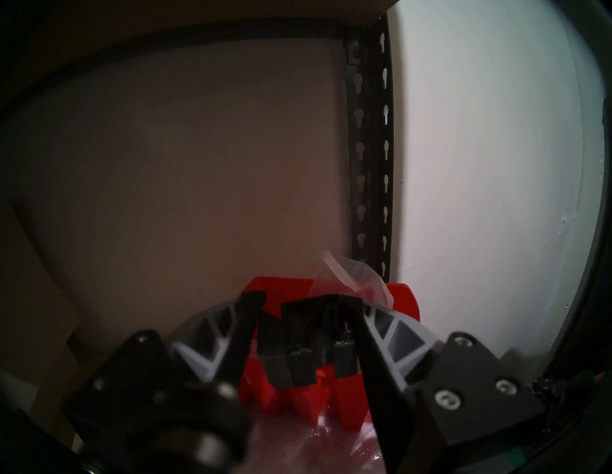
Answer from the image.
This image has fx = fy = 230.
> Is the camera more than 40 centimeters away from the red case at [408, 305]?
No.
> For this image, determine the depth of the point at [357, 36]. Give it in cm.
Roughly 22.3 centimeters.
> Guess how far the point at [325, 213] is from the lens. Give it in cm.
Somewhere near 29.8 centimeters.
